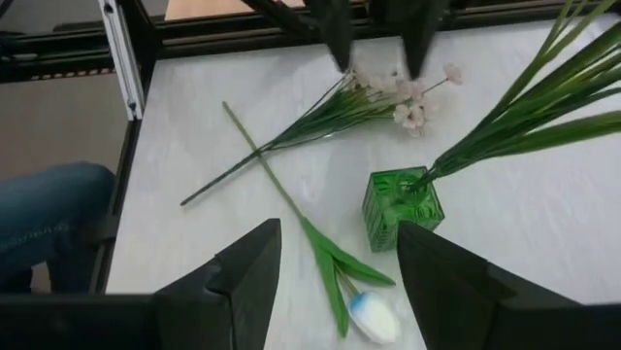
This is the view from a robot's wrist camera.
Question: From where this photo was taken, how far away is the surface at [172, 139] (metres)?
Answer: 0.385

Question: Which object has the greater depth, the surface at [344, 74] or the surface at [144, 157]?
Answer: surface at [344, 74]

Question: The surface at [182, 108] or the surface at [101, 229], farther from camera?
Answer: surface at [182, 108]

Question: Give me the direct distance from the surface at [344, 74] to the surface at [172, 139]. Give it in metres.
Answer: 0.241

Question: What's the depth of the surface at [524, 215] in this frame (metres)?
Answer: 0.321

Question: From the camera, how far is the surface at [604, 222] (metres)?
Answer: 0.315

